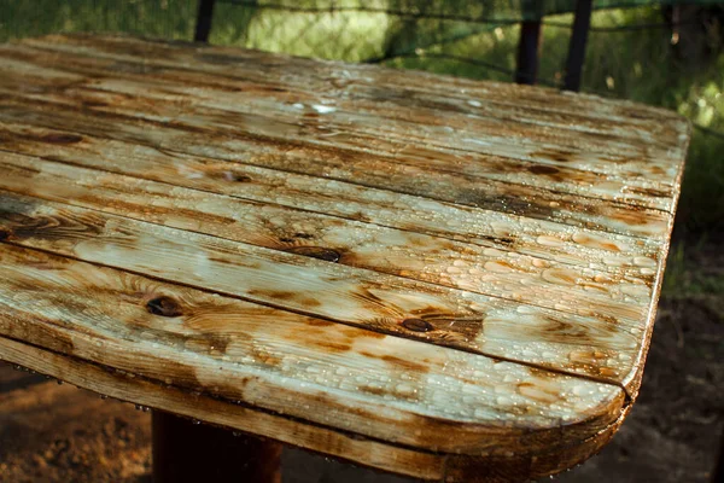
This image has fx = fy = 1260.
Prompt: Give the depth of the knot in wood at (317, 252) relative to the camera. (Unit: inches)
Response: 43.5 inches

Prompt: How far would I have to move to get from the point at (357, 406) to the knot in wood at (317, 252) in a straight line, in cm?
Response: 21.8 centimetres

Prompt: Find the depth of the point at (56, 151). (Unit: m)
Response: 1.312 metres

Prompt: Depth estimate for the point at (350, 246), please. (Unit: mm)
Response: 1117 millimetres

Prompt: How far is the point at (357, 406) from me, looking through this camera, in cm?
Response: 92.1 centimetres

